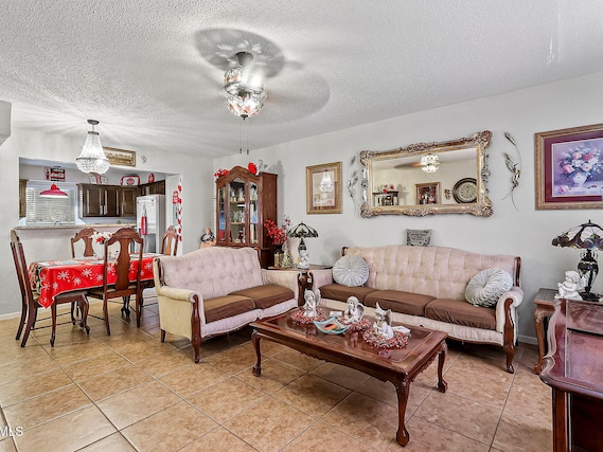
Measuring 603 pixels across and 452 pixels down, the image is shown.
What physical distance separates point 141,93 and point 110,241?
1.60 m

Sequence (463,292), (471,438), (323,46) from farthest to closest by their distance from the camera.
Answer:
(463,292)
(323,46)
(471,438)

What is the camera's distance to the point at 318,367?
2.68 meters

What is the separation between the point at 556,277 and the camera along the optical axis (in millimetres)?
3068

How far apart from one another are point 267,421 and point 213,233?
4.39 meters

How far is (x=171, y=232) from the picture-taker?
4.70 m

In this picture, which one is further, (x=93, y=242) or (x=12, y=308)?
(x=93, y=242)

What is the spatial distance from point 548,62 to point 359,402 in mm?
3073

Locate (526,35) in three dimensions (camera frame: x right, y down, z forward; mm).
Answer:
(1564, -1334, 2283)

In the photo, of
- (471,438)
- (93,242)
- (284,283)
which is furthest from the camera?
(93,242)

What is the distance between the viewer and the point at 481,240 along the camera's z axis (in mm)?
3466

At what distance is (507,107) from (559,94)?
1.31 feet

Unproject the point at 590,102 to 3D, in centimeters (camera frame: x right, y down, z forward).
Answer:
(256, -110, 292)

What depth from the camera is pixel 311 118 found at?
3952mm

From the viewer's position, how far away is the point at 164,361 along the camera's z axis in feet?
9.09

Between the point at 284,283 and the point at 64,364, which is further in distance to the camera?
the point at 284,283

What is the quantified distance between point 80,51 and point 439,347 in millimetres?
3337

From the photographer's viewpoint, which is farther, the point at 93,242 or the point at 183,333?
the point at 93,242

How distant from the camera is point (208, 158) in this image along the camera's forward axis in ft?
20.2

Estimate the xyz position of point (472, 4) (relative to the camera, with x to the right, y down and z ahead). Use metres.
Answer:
(1.02, -1.34, 1.95)

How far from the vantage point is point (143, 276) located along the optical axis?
3.90 meters

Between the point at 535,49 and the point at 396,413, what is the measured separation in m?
2.82

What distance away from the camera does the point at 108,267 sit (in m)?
3.49
